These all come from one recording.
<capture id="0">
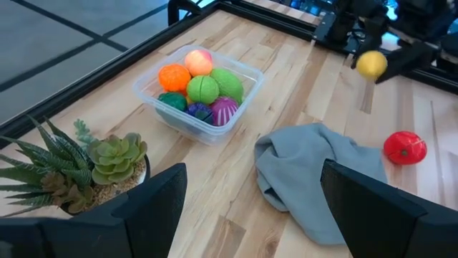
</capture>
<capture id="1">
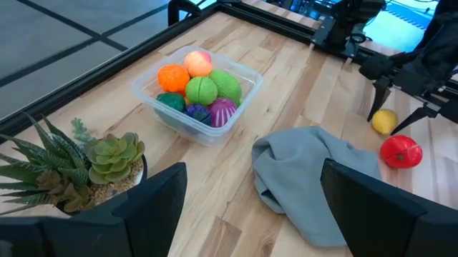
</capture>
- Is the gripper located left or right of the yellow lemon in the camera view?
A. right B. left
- B
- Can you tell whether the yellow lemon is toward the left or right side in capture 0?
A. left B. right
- B
